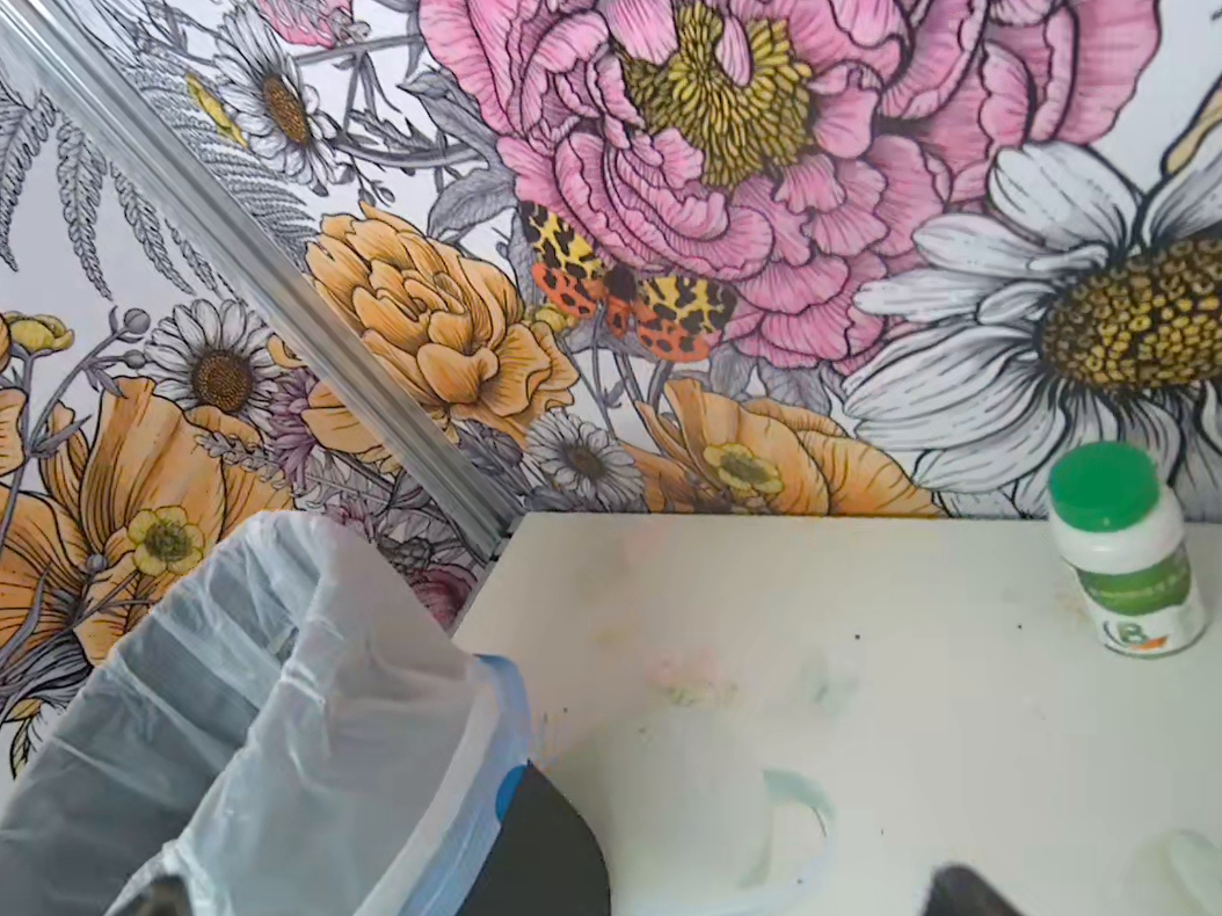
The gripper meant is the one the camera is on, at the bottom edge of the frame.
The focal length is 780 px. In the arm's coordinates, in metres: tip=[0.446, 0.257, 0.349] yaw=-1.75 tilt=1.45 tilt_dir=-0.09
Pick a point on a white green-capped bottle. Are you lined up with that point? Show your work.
White green-capped bottle: pixel (1114, 517)
Spot straight below the gripper: below the picture
Offset right in the picture ≈ 0.127 m
Offset up in the picture ≈ 0.217 m
Picture right, in the arm's axes = (cos(yaw), sin(yaw)) = (cos(-1.75), sin(-1.75)) = (-0.178, -0.984)
Picture up, in the arm's axes = (-sin(yaw), cos(yaw)) = (0.984, -0.178)
Move = offset right · picture right + offset up · picture up = 0.127 · (-0.178, -0.984) + 0.217 · (0.984, -0.178) = (0.191, -0.164) m
Target = tip + move = (0.446, 0.257) + (0.191, -0.164) = (0.637, 0.093) m
Length of the move = √(0.191² + (-0.164)²) = 0.252 m
Lined up (within 0.02 m)? 0.252 ≥ 0.02, so no
